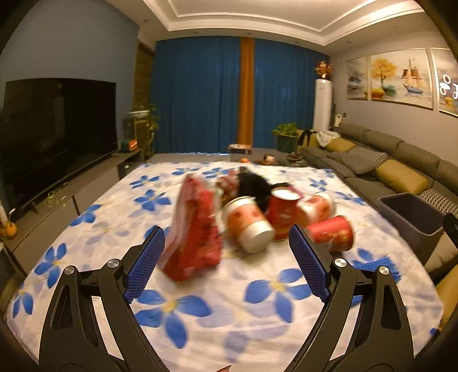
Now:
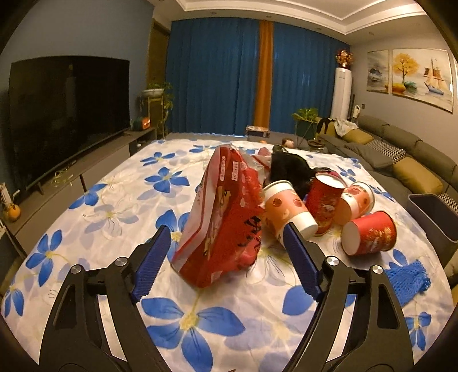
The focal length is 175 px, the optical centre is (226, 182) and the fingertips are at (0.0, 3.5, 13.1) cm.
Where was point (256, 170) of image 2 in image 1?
[211, 192]
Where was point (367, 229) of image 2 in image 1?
[320, 232]
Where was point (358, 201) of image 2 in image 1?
[317, 208]
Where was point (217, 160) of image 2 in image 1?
[185, 185]
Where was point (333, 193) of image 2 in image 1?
[287, 204]
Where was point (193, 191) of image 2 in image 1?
[173, 209]
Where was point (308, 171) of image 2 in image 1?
[268, 187]
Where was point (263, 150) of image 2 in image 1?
[232, 172]
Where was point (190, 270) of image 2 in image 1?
[170, 267]
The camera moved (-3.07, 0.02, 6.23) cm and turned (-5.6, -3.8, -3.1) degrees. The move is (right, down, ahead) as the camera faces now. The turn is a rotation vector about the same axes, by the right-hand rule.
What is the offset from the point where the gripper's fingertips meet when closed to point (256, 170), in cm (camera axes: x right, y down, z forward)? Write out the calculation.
Same point in image 1: (211, 192)
Lens distortion: small
Without the rotation = (211, 192) rotated by (5.6, 3.8, 3.1) degrees = (223, 174)
Parallax in x = 223 - 256 = -33 px
Pixels from centre = 223 - 226 = -3 px
Depth = (focal length * move right - pixels from centre * move ahead) / parallax = (175 * (-3.07) - (-3) * 6.23) / (-33) = (-537.25 - (-18.69)) / (-33) = -518.56 / (-33) = 15.7 cm
Right of the camera = (x - centre x) * depth / focal length = (256 - 226) * 15.7 / 175 = 2.7 cm
Down from the camera = (y - centre y) * depth / focal length = (170 - 182) * 15.7 / 175 = -1.1 cm
From the fingertips = (right, down, depth) - fingertips = (2.7, -1.1, 15.7) - (0.0, 3.5, 13.1) = (2.7, -4.6, 2.6) cm
Would the fingertips close on that exact spot? no
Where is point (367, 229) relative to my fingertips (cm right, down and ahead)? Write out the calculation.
Same point in image 1: (320, 232)
Lens distortion: too large to triangulate
Depth by eye ≈ 17.4 cm
Right of the camera ≈ 19.1 cm
Down from the camera ≈ 6.4 cm
From the fingertips = (right, down, depth) - fingertips = (19.1, 6.4, 17.4) - (0.0, 3.5, 13.1) = (19.1, 2.9, 4.3) cm
Would the fingertips close on that exact spot? no
